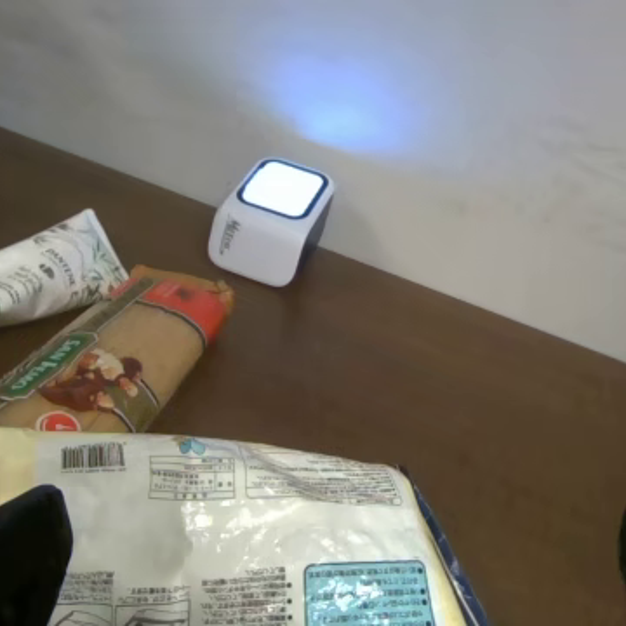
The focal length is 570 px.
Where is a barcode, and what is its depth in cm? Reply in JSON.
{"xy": [98, 454], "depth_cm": 25.1}
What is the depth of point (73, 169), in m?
0.689
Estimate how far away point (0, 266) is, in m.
0.373
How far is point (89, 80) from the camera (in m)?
0.683
